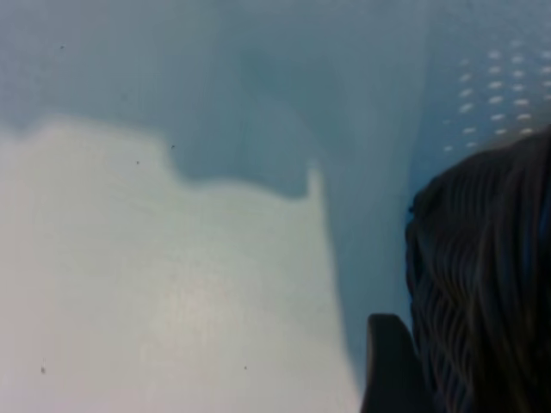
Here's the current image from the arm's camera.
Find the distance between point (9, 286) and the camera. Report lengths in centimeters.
around 16.1 cm
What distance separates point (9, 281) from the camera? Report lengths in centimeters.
around 16.0 cm
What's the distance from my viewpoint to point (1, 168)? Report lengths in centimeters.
around 15.0 cm
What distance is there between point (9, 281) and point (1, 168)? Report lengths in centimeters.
around 4.1 cm
